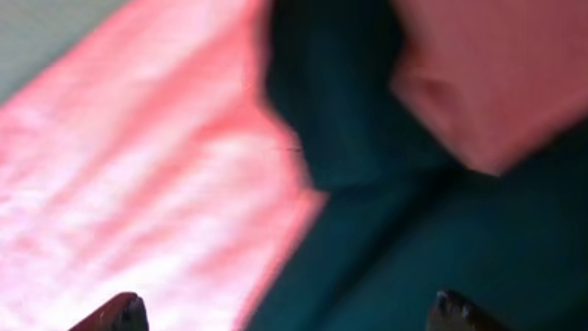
more distant: the spot at column 475, row 120 or the spot at column 135, row 279: spot at column 135, row 279
closer: the spot at column 47, row 221 or the spot at column 293, row 125: spot at column 293, row 125
depth reading for the spot at column 170, row 148 (cm): 16.3
lens-to-spot at column 99, row 212 distance (cm): 17.3
the spot at column 91, row 160 z distance from camera (cm): 17.0
